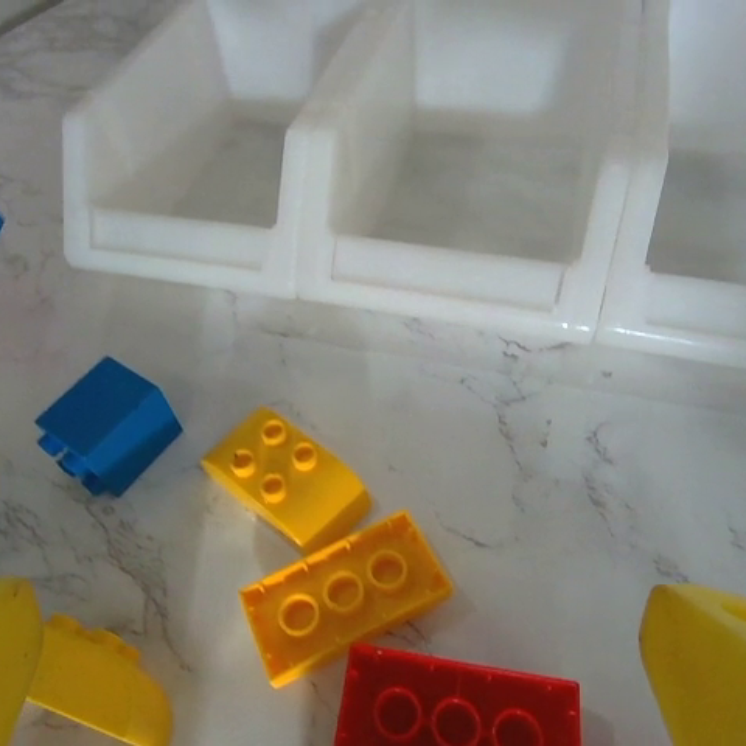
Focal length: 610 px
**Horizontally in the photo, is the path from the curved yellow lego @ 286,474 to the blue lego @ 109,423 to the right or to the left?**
Left.

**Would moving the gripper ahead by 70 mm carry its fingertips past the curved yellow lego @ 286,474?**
No.

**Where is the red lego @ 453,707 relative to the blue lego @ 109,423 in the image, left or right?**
Right.

